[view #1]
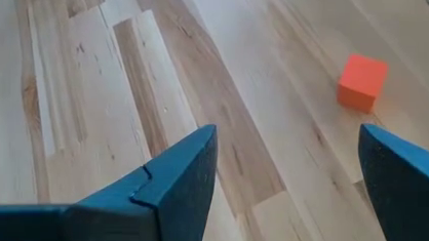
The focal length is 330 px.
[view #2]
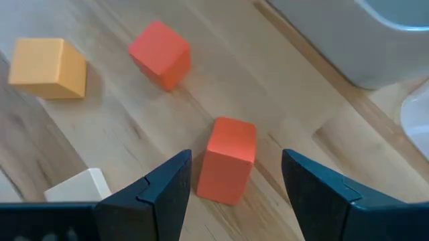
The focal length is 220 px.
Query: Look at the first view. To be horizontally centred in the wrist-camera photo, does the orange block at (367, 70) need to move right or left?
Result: left
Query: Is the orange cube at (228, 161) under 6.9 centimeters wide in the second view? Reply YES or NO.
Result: YES
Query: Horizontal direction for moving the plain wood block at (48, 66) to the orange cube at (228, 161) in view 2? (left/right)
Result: right
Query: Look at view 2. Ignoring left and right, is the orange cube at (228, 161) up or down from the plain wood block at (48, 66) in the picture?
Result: down
